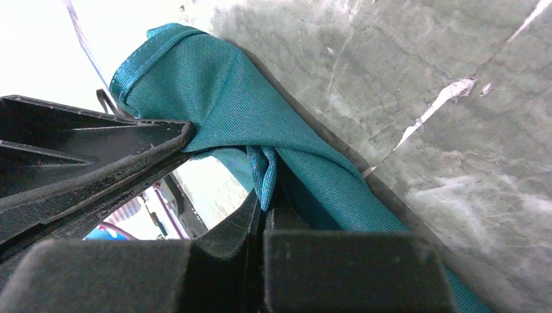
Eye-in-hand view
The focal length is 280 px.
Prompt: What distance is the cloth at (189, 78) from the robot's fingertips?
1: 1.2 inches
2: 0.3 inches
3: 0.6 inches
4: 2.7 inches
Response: 4

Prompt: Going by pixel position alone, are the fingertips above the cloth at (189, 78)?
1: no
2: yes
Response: 1

